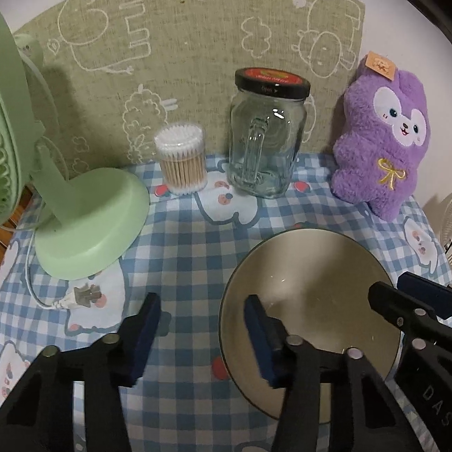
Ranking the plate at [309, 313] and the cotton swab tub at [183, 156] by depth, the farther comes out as the cotton swab tub.
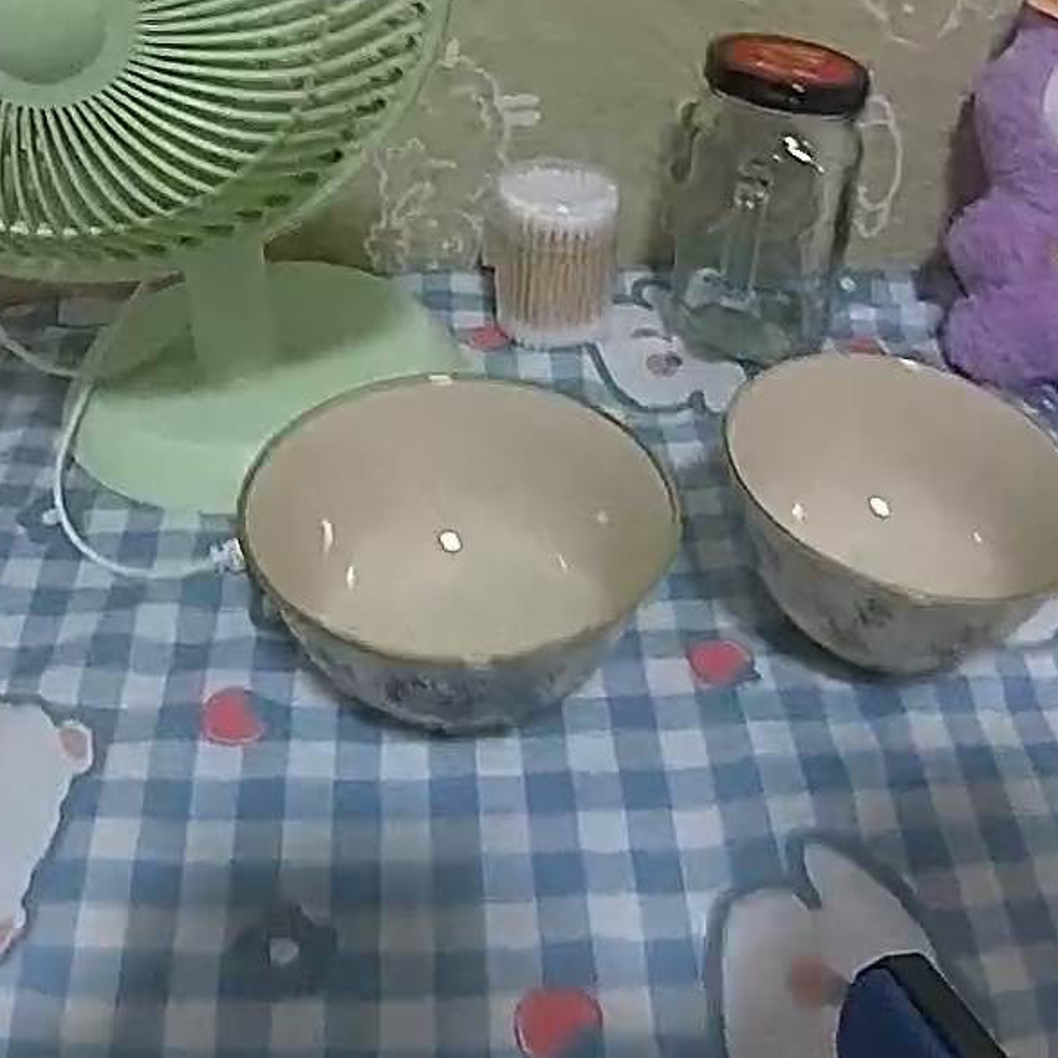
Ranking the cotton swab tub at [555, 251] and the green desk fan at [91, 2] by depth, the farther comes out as the cotton swab tub.
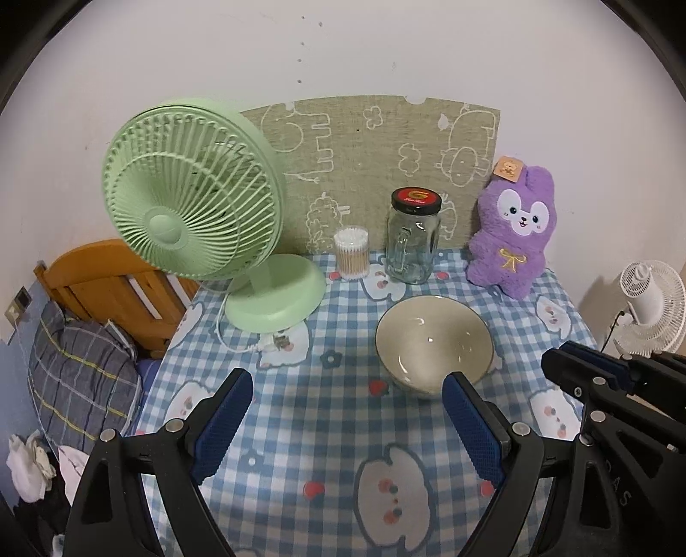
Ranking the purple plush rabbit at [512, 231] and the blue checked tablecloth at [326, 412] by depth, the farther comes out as the purple plush rabbit.
